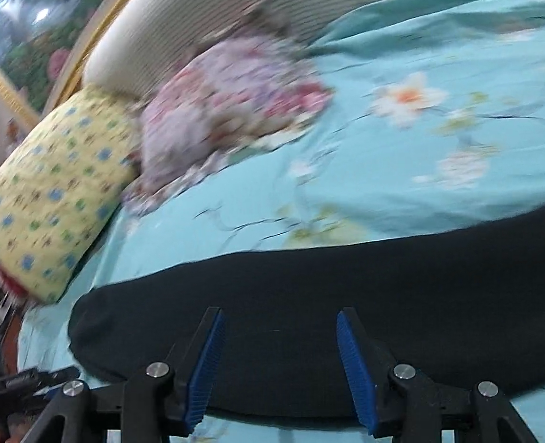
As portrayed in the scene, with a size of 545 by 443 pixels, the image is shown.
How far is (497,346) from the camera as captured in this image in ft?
0.37

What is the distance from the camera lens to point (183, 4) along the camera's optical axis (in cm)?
44.2

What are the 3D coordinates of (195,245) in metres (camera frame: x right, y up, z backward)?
(-0.102, -0.032, -0.385)

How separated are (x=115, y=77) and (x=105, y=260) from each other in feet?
1.50

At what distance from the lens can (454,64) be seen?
29.5 centimetres

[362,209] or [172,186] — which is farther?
[172,186]

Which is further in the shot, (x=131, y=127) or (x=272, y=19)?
(x=131, y=127)

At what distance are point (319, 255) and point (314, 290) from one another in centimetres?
3.1

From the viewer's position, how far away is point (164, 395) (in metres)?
0.07

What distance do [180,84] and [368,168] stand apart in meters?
0.42

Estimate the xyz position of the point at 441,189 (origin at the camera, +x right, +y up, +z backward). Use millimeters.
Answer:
(135, 27, -209)

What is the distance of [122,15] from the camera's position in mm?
515

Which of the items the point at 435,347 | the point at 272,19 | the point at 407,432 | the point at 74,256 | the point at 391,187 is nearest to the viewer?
the point at 407,432

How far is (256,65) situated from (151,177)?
1.012 ft

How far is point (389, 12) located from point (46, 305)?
886mm

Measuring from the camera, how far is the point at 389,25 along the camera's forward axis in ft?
1.27

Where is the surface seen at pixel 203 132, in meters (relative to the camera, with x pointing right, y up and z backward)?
(-0.119, 0.154, -0.486)

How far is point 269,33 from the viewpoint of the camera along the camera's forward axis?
46.1cm

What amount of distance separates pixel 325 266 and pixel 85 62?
44.43 inches

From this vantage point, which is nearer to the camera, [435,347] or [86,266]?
[435,347]

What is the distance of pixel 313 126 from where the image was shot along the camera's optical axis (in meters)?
0.39

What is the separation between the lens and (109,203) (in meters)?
0.60

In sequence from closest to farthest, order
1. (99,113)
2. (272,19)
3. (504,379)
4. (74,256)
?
(504,379) → (272,19) → (74,256) → (99,113)
